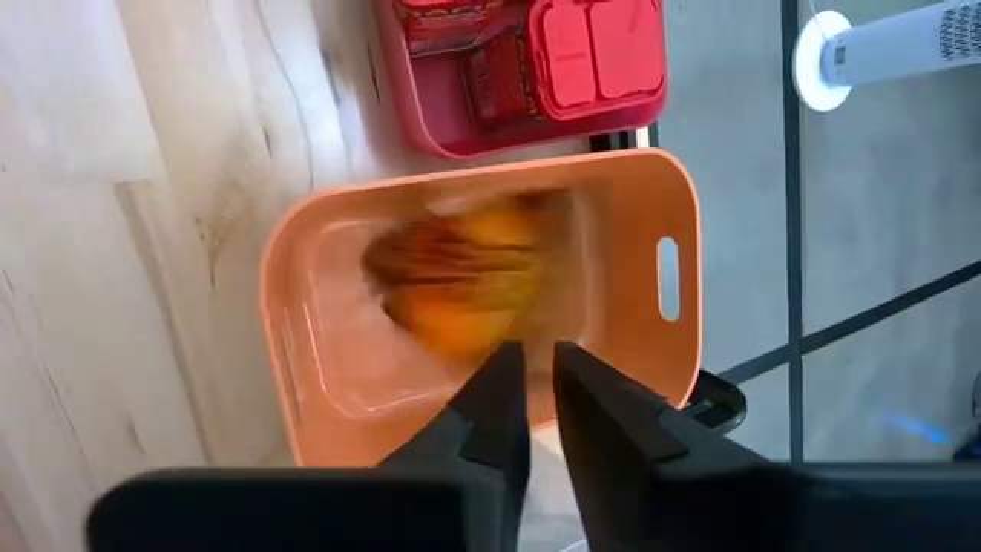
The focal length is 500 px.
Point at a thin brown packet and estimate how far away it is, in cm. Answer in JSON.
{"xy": [462, 284], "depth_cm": 26.0}
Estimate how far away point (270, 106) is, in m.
0.22
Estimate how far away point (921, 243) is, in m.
1.99
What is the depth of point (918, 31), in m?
1.30
